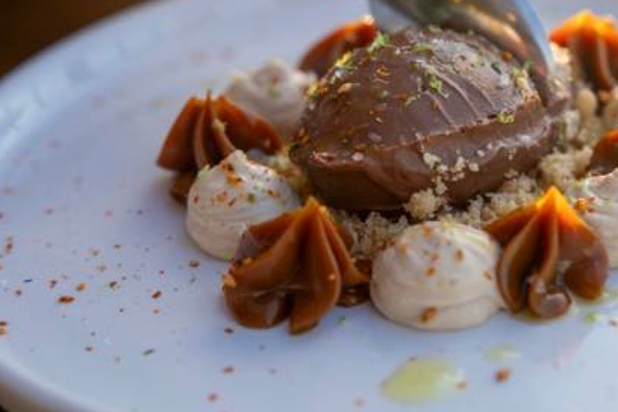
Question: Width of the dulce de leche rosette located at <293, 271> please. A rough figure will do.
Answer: About 28 millimetres.

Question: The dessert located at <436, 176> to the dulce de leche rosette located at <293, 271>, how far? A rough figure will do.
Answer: About 44 millimetres.

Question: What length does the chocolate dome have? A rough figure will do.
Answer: About 58 millimetres.

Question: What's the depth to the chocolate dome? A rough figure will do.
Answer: About 421 millimetres.

